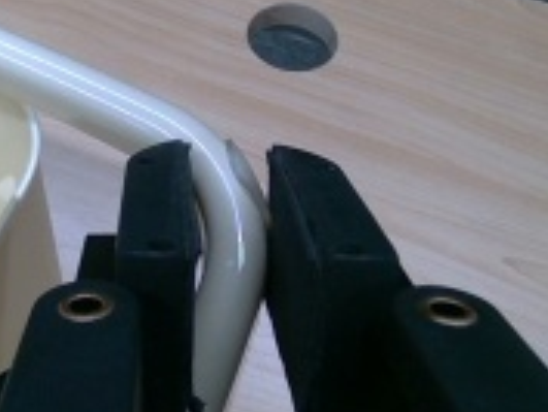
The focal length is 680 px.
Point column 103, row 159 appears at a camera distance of 31.8 cm.
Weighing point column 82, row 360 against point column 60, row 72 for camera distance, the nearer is point column 82, row 360.
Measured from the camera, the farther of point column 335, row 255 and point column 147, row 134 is point column 147, row 134.
